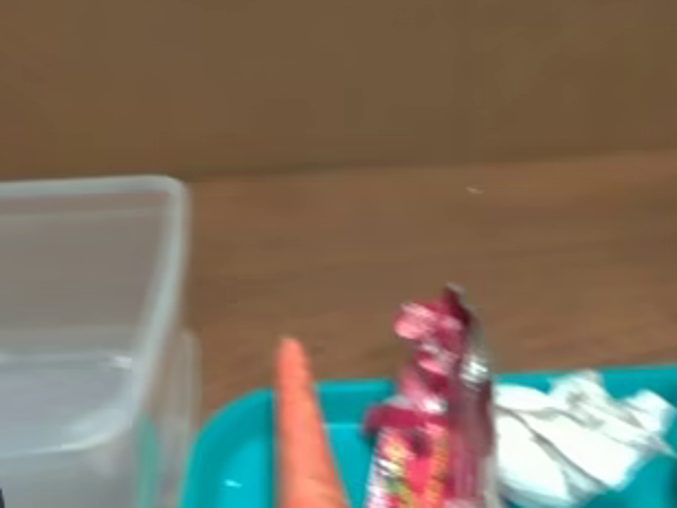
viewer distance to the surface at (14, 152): 602mm
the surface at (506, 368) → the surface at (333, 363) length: 95mm
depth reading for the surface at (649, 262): 483mm
